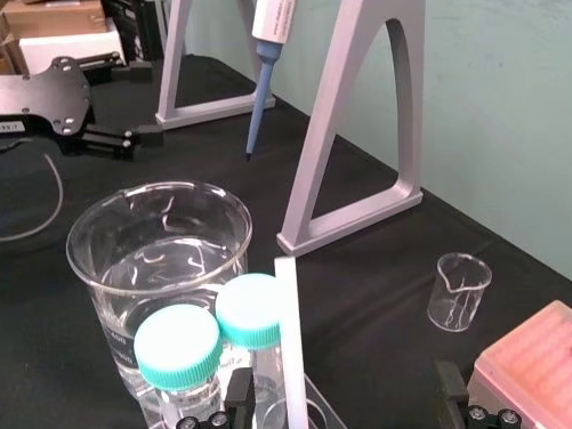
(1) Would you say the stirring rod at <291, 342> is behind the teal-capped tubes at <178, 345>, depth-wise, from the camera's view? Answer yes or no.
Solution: No.
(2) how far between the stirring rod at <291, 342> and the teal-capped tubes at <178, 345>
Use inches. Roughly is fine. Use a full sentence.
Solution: The direct distance between the stirring rod at <291, 342> and the teal-capped tubes at <178, 345> works out to 2in.
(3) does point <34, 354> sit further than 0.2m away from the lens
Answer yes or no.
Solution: Yes.
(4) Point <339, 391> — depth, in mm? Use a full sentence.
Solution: Point <339, 391> has a depth from the camera of 299mm.
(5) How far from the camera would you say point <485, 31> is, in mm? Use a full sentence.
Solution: The estimated depth of point <485, 31> from the camera is 640mm.
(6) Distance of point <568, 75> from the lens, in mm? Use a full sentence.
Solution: The camera is separated from point <568, 75> by 564mm.
